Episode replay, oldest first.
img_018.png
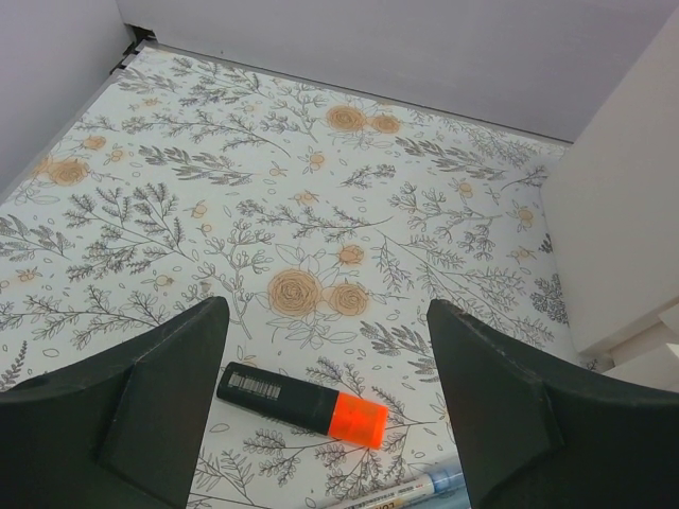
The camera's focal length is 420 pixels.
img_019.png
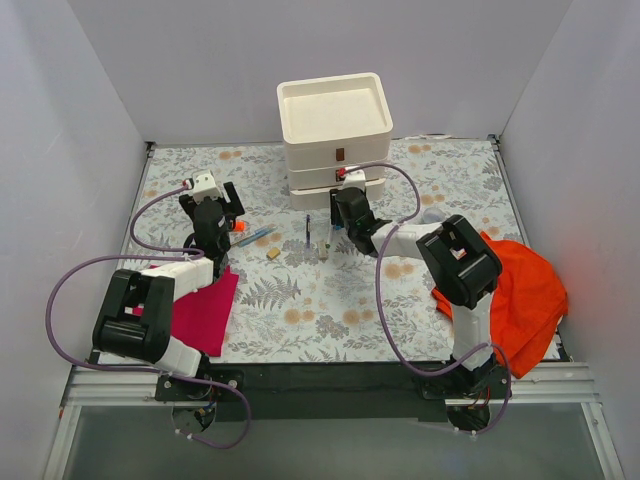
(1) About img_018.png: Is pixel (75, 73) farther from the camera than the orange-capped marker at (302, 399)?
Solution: Yes
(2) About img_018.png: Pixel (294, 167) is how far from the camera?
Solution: 37.6 cm
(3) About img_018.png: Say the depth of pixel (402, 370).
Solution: 28.4 cm
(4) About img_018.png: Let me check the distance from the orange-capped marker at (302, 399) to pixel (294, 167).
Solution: 20.9 cm
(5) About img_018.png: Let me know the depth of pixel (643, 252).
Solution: 25.1 cm
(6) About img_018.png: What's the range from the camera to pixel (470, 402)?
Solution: 10.8 cm
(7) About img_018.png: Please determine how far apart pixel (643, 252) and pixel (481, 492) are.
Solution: 22.3 cm
